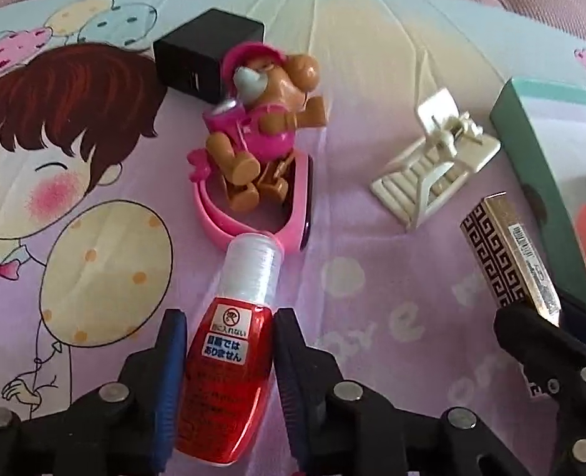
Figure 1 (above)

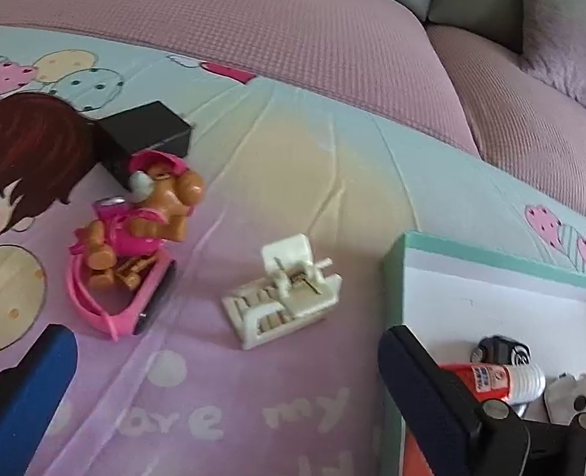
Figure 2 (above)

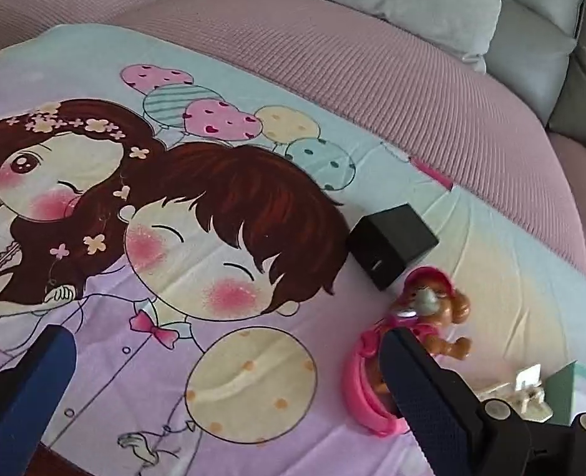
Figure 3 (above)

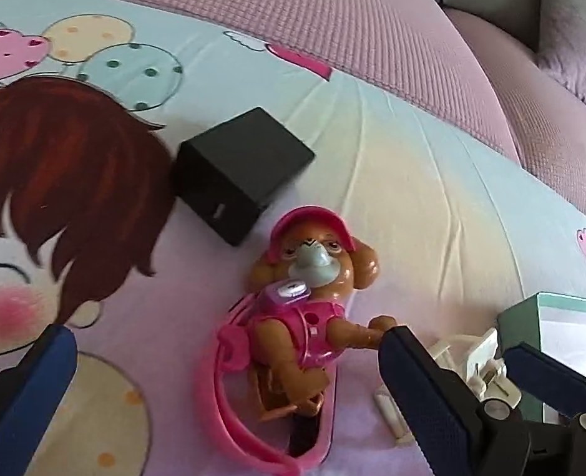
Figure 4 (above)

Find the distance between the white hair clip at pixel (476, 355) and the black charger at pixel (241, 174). 0.111 m
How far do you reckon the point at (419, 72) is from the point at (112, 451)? 0.379 m
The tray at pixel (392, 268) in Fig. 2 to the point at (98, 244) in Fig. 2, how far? 0.154 m
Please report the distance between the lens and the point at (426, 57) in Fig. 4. 0.361 m
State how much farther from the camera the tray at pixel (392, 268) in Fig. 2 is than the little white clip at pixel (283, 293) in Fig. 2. 0.053 m
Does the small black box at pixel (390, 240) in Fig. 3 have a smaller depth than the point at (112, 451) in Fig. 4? no
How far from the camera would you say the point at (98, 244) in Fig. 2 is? 0.154 m
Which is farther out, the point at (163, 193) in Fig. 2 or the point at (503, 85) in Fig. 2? the point at (503, 85) in Fig. 2
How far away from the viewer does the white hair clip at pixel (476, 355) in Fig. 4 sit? 0.125 m
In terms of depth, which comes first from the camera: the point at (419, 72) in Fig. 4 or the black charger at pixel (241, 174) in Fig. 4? the black charger at pixel (241, 174) in Fig. 4
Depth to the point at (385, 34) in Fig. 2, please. 0.489 m
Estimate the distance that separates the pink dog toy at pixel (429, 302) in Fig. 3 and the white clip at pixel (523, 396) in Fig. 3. 0.081 m
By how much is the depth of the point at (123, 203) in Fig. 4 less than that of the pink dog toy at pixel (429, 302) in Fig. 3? 0.053 m
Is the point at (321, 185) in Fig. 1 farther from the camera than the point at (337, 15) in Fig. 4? no
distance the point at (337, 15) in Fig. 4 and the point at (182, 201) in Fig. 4 0.282 m
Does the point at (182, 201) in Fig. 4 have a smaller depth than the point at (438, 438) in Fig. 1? no
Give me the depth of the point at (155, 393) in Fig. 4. 0.119 m
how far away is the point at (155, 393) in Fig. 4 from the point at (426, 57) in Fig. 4 0.394 m
